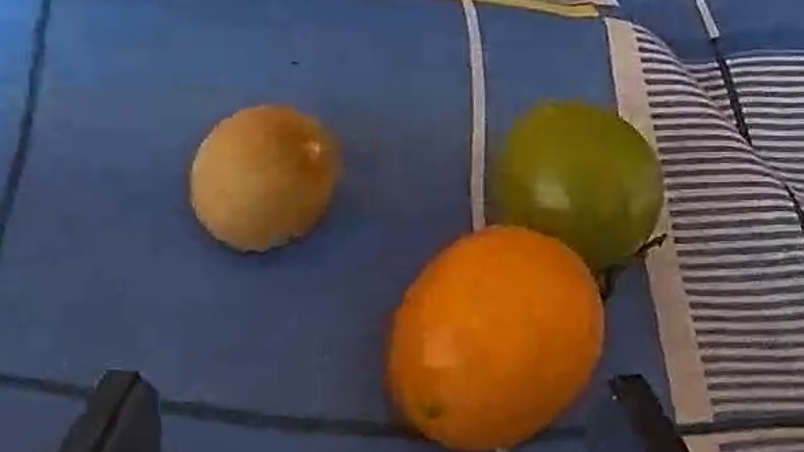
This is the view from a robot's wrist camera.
<question>If a box is put right beside the tan-brown kiwi-like fruit at (260, 170) on its left-hand side in the picture, is it horizontally closer to the larger orange at (497, 337) than the tan-brown kiwi-like fruit at (260, 170) is?
Options: yes | no</question>
<answer>no</answer>
<question>In a horizontally flipped copy of this photo, which side would the tan-brown kiwi-like fruit at (260, 170) be on compared with the green round fruit at (573, 177), right or left?
Options: right | left</question>
<answer>right</answer>
